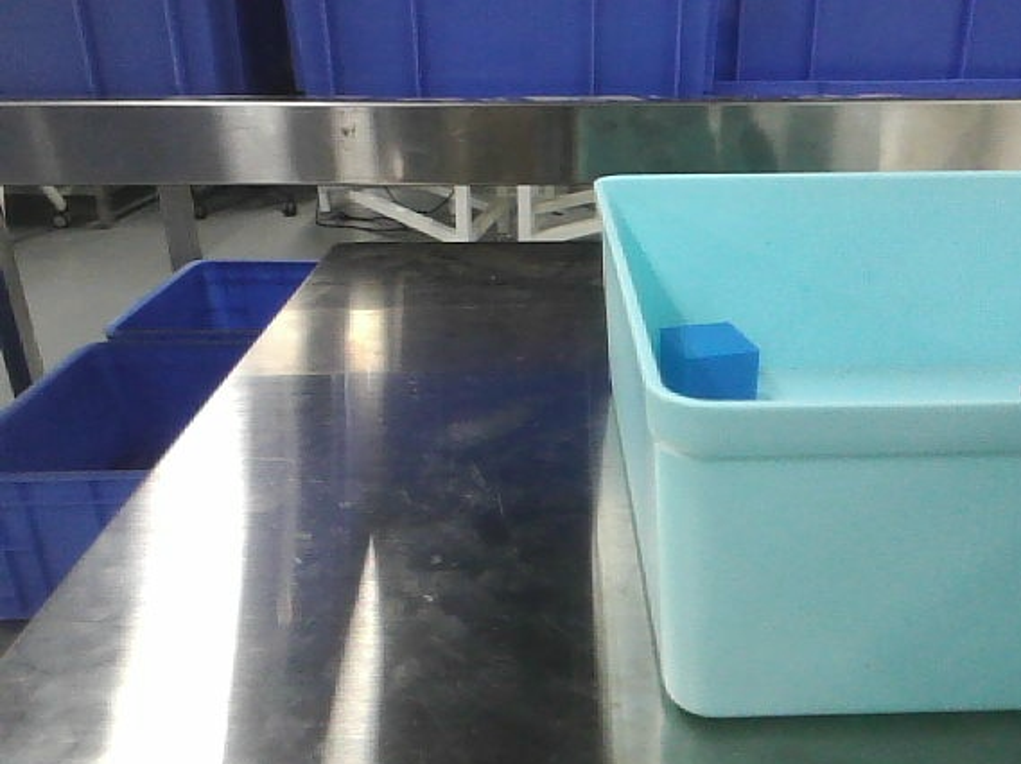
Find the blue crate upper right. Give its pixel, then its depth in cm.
(794, 18), 78.5 cm
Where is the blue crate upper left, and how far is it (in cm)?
(79, 18), 65.8 cm
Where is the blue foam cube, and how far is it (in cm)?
(718, 359), 38.2 cm
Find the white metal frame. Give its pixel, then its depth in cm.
(458, 212), 288.5 cm
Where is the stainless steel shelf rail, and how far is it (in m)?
(235, 142), 0.639 m
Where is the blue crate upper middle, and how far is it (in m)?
(368, 20), 0.681 m
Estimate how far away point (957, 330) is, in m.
0.442
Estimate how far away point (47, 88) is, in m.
0.675
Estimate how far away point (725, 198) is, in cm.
41.6
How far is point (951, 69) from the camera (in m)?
0.807
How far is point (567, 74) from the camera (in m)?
0.700
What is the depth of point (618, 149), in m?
0.640
